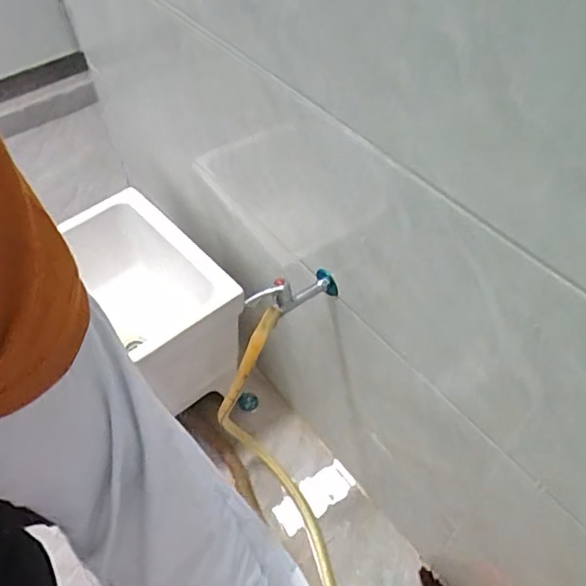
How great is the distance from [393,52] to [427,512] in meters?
0.95

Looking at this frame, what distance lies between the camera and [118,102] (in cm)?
136.6

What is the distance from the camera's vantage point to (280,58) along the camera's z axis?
695 mm

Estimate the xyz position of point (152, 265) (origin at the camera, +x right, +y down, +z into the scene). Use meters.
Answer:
(-0.296, -0.058, 1.194)

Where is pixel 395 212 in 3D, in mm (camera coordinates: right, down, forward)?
(122, -95, 676)

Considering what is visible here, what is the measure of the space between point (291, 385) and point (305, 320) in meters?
0.30

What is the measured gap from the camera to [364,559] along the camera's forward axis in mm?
1156

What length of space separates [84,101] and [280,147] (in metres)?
0.86

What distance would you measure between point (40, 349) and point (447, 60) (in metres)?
0.37

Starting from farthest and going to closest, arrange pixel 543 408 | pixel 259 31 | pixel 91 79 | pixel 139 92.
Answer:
pixel 91 79 > pixel 139 92 > pixel 259 31 > pixel 543 408

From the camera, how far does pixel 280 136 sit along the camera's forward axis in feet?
2.69

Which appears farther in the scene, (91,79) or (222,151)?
(91,79)

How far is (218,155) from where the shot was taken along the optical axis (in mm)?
1111

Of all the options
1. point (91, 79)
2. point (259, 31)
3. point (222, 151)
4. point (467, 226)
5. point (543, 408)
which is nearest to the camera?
point (467, 226)

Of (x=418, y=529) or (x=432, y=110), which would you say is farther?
(x=418, y=529)

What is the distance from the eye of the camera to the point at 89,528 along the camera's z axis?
1.000 ft

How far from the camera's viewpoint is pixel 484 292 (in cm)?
59.5

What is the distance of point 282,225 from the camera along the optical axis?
3.176 feet

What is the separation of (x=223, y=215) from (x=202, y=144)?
15.0 cm

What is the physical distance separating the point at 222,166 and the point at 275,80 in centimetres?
40.5

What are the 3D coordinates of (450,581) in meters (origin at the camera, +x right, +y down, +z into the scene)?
(0.314, 0.574, 1.128)

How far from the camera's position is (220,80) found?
36.73 inches

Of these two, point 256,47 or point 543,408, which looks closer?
point 543,408
